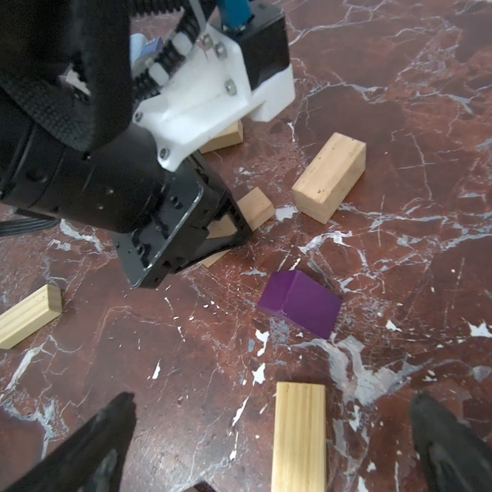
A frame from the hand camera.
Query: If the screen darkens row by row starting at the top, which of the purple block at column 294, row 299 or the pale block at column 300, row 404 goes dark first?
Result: the purple block
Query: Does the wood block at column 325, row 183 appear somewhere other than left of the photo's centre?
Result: yes
